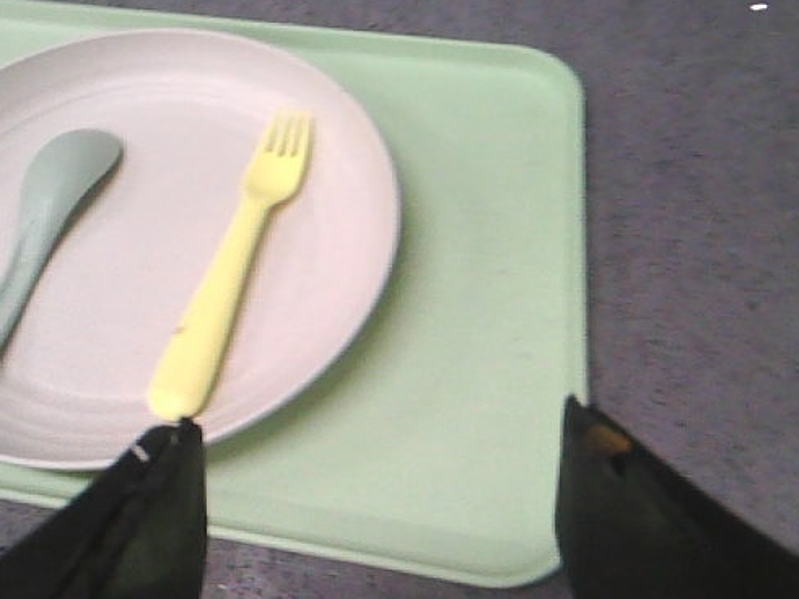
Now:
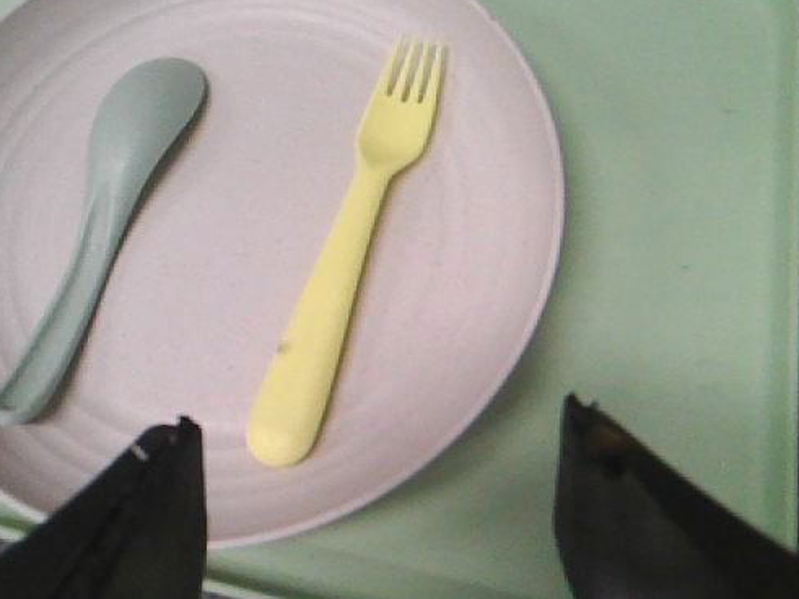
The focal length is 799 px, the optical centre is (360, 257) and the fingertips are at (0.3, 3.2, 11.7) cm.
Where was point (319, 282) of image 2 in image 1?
[209, 282]
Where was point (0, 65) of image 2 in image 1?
out of view
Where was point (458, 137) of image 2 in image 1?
[324, 181]
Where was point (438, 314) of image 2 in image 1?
[309, 307]
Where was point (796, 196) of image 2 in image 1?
[581, 220]
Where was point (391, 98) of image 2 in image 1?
[270, 153]
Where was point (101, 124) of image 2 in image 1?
[32, 177]
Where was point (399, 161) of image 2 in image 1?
[276, 197]
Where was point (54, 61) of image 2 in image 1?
out of view
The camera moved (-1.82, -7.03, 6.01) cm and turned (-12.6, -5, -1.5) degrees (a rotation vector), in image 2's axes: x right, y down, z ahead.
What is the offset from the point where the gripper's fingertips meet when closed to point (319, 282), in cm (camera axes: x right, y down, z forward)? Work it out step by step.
Match in image 1: (209, 282)
Lens distortion: small
Without the rotation = (209, 282) rotated by (12.6, 5, 1.5) degrees = (280, 102)
Disparity in y = 102 - 282 = -180 px
Pixels from centre = 102 - 257 = -155 px
Depth = (focal length · move down - pixels from centre · move ahead) / disparity = (799 · (-7.03) - (-155) · 6.01) / (-180) = (-5616.97 - (-931.55)) / (-180) = -4685.42 / (-180) = 26.0 cm
Right of the camera = (x - centre x) · depth / focal length = (319 - 360) · 26.0 / 799 = -1.3 cm
Down from the camera = (y - centre y) · depth / focal length = (282 - 257) · 26.0 / 799 = 0.8 cm
Offset = (right, down, depth) - fingertips = (-1.3, 0.8, 26.0) - (0.3, 3.2, 11.7) = (-1.6, -2.4, 14.3) cm
Is that point where the fingertips would close? no
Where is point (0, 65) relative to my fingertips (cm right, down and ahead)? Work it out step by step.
Match in image 1: out of view, so can't triangulate
Depth by eye ≈ 29.7 cm
Right of the camera ≈ -13.2 cm
Down from the camera ≈ -7.1 cm
Offset = (right, down, depth) - fingertips = (-13.2, -7.1, 29.7) - (0.3, 3.2, 11.7) = (-13.5, -10.3, 18.0) cm
Is that point where the fingertips would close? no
